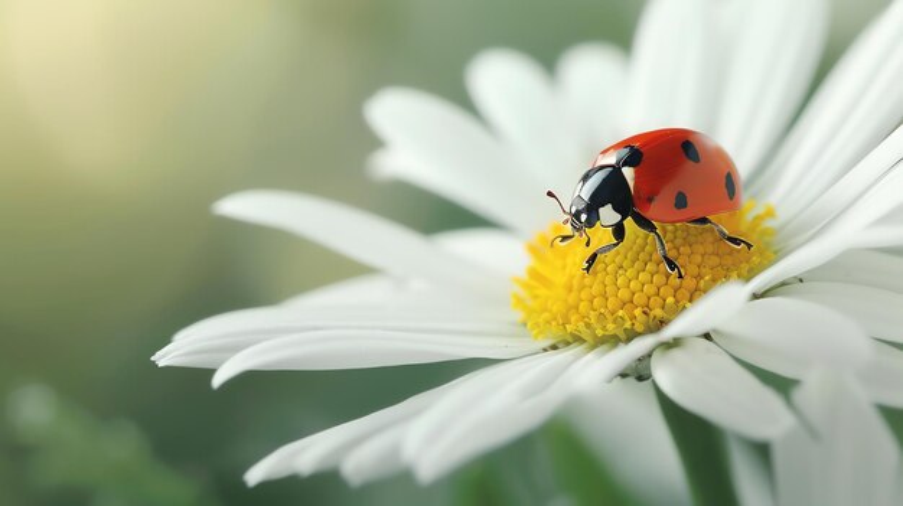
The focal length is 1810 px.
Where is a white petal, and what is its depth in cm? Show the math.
Pixel: (306, 326)
Endpoints: (153, 358), (520, 326)
Span in pixels = sqrt((520 - 153)^2 + (358 - 326)^2) = 368 px
True span ≈ 1.4 cm
Distance from the camera = focal length * true span / span in pixels = 1810 * 1.4 / 368 = 6.9 cm
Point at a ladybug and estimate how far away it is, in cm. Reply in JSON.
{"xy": [654, 189], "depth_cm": 7.3}
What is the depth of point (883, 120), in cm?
7.4
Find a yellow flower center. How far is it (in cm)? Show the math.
Pixel: (635, 277)
Endpoints: (514, 306), (771, 237)
Span in pixels = sqrt((771 - 514)^2 + (306 - 237)^2) = 266 px
True span ≈ 1.1 cm
Distance from the camera = focal length * true span / span in pixels = 1810 * 1.1 / 266 = 7.5 cm
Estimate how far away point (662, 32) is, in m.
0.09
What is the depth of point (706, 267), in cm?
7.3
